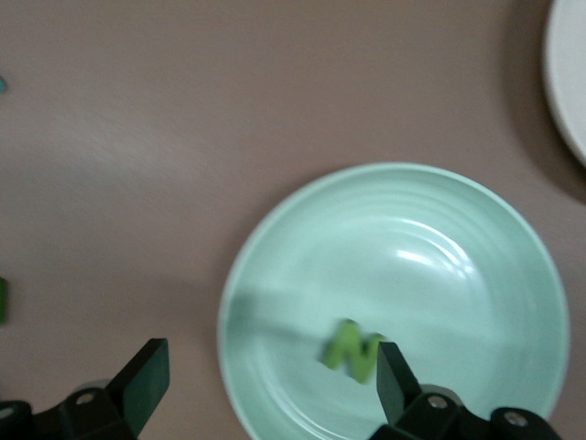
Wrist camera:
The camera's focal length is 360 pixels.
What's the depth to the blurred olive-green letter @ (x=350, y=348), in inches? 8.3 inches
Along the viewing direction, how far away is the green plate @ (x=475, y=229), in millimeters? 211 millimeters
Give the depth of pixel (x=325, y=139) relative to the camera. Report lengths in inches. 8.8 inches
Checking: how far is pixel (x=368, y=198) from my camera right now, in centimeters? 20.9 centimeters
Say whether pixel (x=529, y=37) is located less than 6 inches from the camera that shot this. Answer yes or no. no
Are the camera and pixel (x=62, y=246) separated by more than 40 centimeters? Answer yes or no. no
